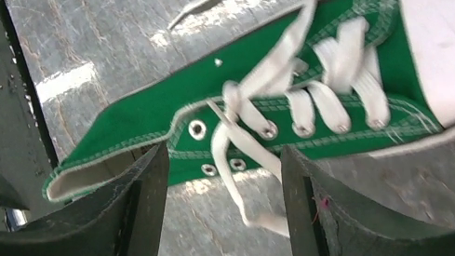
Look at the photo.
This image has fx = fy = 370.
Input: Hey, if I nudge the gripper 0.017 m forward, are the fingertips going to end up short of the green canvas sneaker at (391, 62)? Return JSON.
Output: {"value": true}
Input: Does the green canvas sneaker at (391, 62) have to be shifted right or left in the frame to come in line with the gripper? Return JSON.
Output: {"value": "left"}
